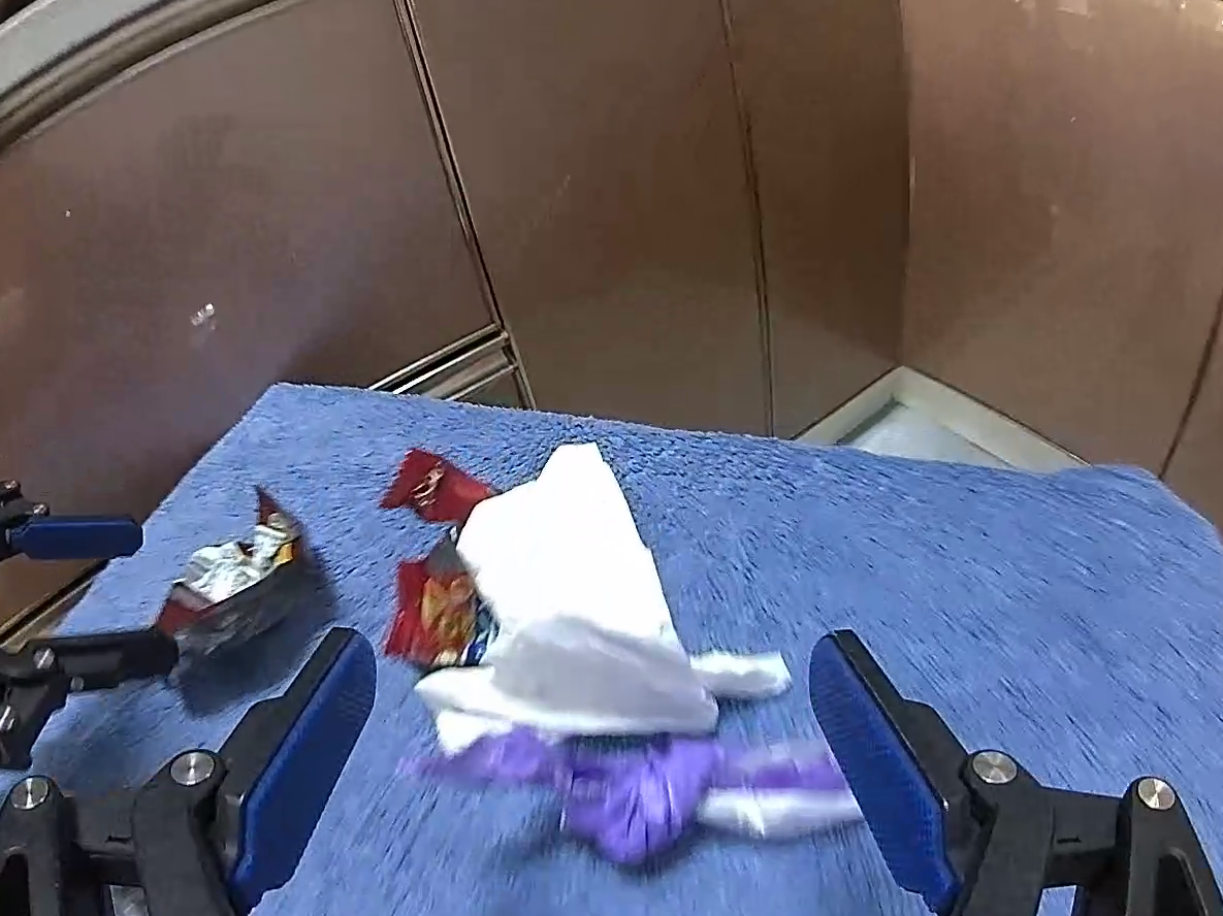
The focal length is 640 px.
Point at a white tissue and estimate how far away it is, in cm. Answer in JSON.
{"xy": [588, 651], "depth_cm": 16.0}
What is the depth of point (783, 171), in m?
0.590
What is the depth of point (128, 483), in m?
0.385
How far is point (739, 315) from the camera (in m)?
0.658
